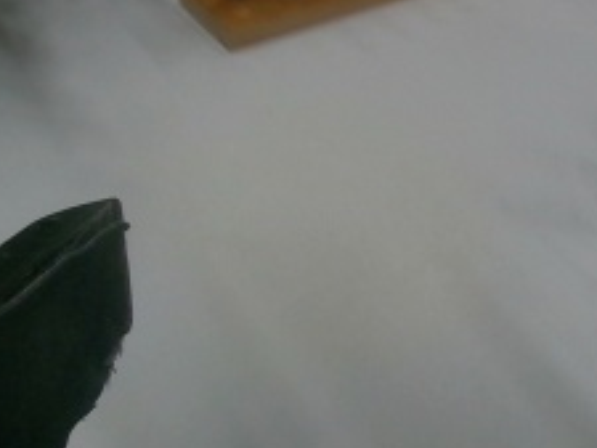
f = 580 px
Estimate the real-world distance between point column 210, row 96 and point column 468, row 441.
20.8cm
Judging from the image, how far is point column 348, row 80 from point column 340, row 165?
7.0cm
Give me the range from the camera to point column 468, row 441.
18.4cm
What depth would a depth sensor at the camera report for point column 521, row 136?
28.6cm
What is the depth value of point column 210, row 96?
30.5cm
Based on this photo, what's the distance between point column 306, row 160 and point column 521, row 136?
11.2cm
How far away does point column 431, row 234 sit from the point where this was shot?
24.2cm
Which sits closer to the camera, point column 348, row 80 or point column 306, row 160, in this frame?
Point column 306, row 160
